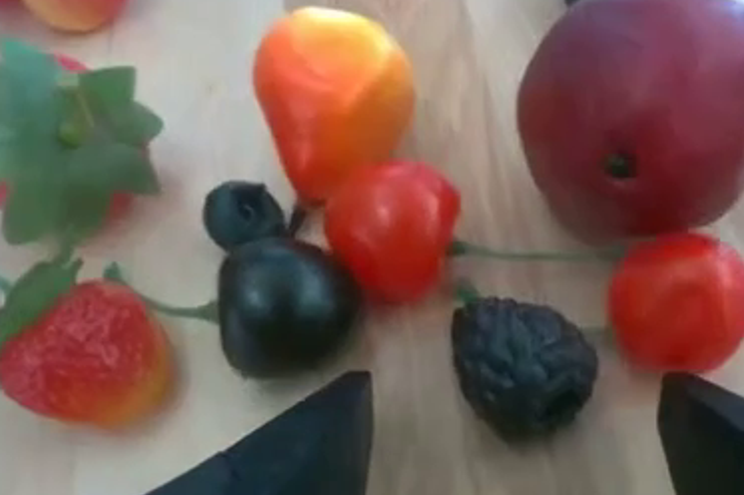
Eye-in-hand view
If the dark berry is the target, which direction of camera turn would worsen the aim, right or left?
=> Left
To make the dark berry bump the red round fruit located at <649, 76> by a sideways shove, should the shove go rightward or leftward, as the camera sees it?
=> Rightward
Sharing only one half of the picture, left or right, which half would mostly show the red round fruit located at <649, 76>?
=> Right
